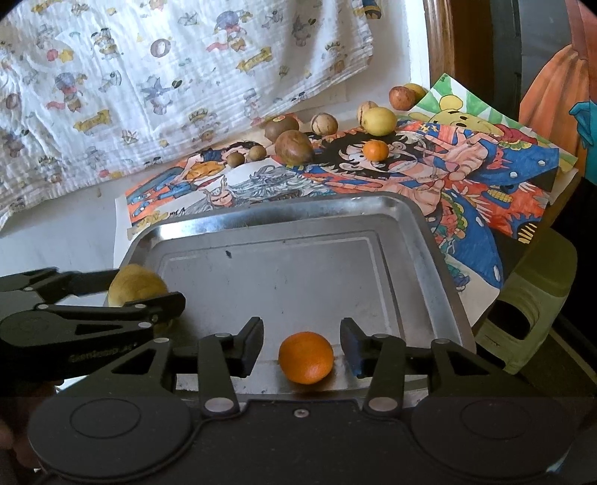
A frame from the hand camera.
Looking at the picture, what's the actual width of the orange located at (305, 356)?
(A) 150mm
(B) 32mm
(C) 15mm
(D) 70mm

B

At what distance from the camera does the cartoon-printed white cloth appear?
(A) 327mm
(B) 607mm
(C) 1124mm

A

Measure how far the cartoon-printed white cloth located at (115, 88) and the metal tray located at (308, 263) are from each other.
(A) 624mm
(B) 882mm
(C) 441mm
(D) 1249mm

C

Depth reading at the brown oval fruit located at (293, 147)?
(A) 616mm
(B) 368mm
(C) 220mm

B

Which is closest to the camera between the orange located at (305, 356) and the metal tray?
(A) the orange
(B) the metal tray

A

